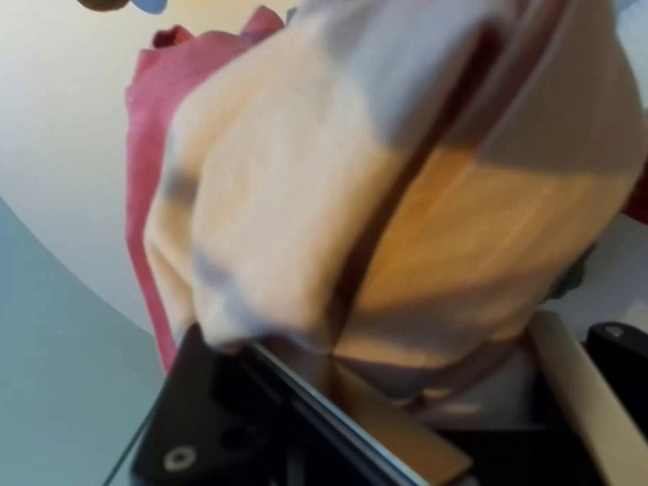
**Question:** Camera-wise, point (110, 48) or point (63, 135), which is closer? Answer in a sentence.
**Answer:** Point (110, 48) sits closer.

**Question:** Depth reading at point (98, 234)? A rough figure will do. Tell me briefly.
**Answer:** Around 642mm.

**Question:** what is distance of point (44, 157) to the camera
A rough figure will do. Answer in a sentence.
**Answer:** That's 575mm.

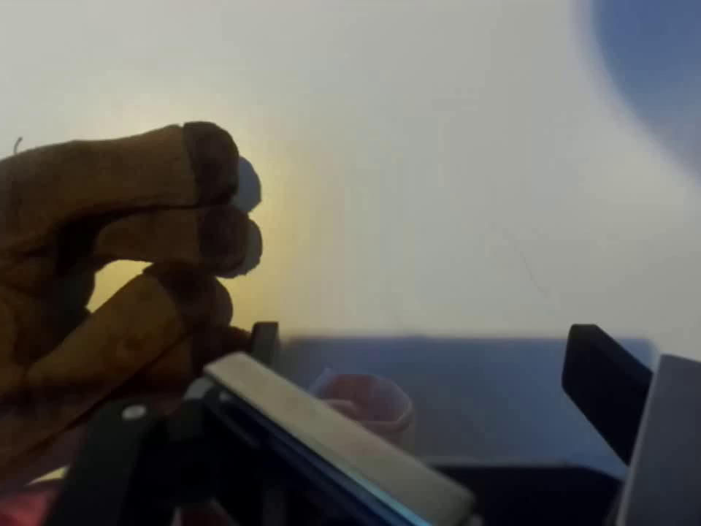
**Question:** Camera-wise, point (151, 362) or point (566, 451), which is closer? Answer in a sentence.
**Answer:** Point (151, 362) sits closer.

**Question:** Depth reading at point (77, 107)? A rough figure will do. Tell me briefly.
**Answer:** Around 212mm.

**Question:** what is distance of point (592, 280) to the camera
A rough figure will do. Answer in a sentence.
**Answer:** That's 236mm.

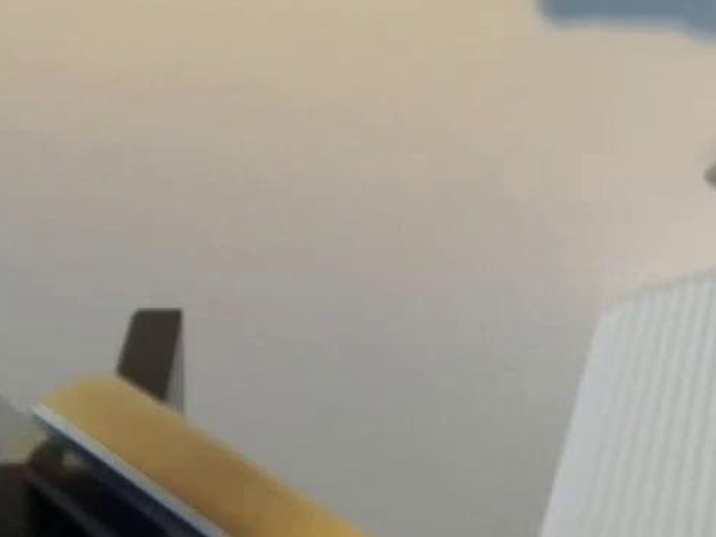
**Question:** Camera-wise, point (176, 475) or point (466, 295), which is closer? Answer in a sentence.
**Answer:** Point (176, 475) sits closer.

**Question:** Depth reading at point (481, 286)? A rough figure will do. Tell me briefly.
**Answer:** Around 485mm.

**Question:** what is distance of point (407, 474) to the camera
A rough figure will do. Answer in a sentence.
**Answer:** That's 617mm.

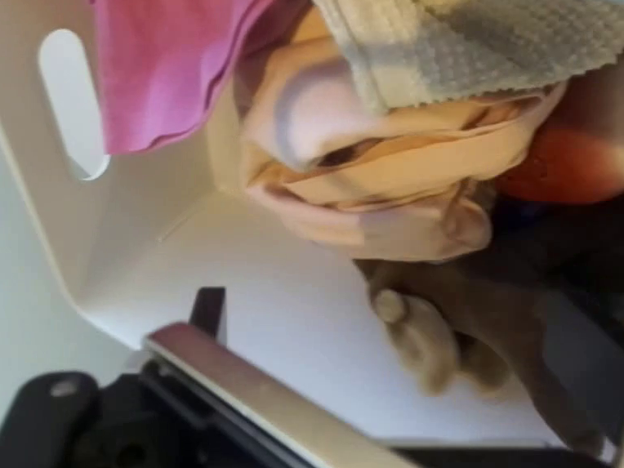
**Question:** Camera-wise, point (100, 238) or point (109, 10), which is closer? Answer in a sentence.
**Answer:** Point (109, 10) sits closer.

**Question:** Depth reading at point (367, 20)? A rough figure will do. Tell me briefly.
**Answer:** Around 166mm.

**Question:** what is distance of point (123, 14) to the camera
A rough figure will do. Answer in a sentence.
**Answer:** That's 208mm.

